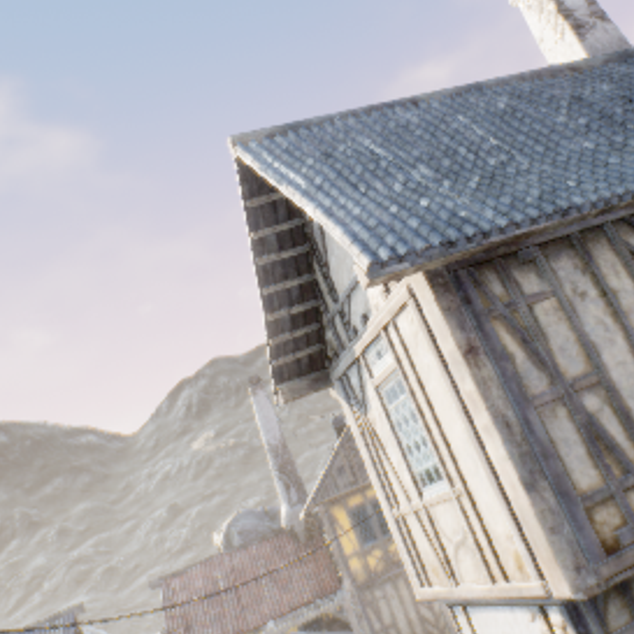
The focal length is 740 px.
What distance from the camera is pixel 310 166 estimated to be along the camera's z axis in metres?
8.90

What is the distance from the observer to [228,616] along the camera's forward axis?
31067mm

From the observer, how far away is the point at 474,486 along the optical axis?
25.5 feet

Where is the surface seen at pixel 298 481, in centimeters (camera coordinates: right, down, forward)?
(-80, 675, 3410)

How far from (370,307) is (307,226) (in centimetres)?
181

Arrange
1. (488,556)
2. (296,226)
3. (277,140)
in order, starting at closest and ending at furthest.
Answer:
(488,556) → (277,140) → (296,226)

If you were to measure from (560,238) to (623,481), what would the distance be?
2.39 meters

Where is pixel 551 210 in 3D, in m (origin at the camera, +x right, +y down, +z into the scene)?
(2.32, -1.09, 7.27)

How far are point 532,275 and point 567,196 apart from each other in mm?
887

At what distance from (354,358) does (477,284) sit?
277cm

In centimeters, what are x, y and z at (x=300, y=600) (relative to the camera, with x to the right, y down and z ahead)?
(-62, 1041, 3104)

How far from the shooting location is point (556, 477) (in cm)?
689

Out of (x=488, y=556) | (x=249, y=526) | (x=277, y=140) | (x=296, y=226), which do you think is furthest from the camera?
(x=249, y=526)

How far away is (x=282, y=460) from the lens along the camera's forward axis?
34224 mm

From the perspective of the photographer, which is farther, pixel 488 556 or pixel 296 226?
pixel 296 226

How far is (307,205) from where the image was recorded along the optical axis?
26.1 ft

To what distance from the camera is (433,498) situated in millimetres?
8803

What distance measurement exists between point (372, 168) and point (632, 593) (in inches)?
194

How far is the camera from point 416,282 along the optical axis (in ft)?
24.7

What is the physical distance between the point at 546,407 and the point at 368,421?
333cm

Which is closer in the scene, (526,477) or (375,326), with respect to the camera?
(526,477)

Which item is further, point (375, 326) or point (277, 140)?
point (277, 140)

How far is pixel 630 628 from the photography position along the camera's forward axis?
7.23 meters
